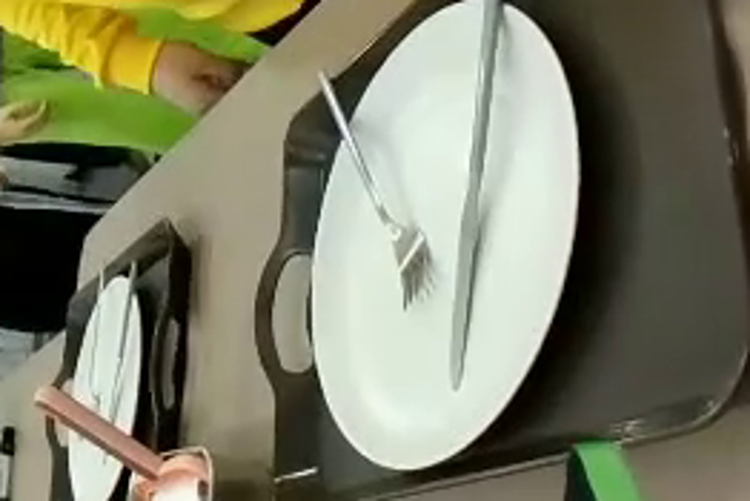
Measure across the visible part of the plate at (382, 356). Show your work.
Physical size ~ 21.1 cm
Edge pixels: (394, 469), (474, 94)
Size in pixels = sqrt((474 - 394)**2 + (469 - 94)**2) = 383 px
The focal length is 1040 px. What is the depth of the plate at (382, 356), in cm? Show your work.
Depth = focal length * physical size / size in pixels = 1040 * 21.1 / 383 = 57.3 cm
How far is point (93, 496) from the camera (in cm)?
104.3
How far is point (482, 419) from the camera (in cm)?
49.7
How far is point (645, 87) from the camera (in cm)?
45.7
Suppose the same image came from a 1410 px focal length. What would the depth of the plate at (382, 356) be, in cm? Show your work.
Depth = focal length * physical size / size in pixels = 1410 * 21.1 / 383 = 77.7 cm
